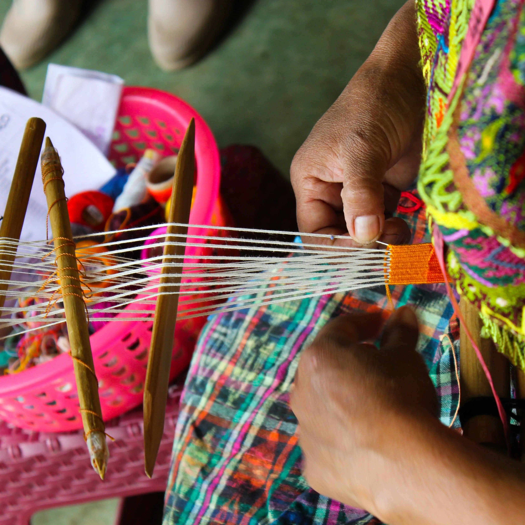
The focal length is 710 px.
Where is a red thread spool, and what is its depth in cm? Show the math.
Position in the image: (90, 209)
Edges: (67, 208), (112, 210)
Apparent span = √((112 − 67)² + (210 − 208)²) = 45 px
Real span ≈ 4.6 cm
Distance = focal length × real span ÷ apparent span = 710 × 4.6 ÷ 45 = 72.6 cm
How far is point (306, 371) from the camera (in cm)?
39.1
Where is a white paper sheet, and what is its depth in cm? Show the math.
Position in the image: (85, 99)
Edges: (48, 66), (113, 127)
Apparent span = √((113 − 48)² + (127 − 66)²) = 89 px
Real span ≈ 9.6 cm
Distance = focal length × real span ÷ apparent span = 710 × 9.6 ÷ 89 = 76.6 cm
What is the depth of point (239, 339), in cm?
58.3
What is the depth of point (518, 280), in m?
0.336
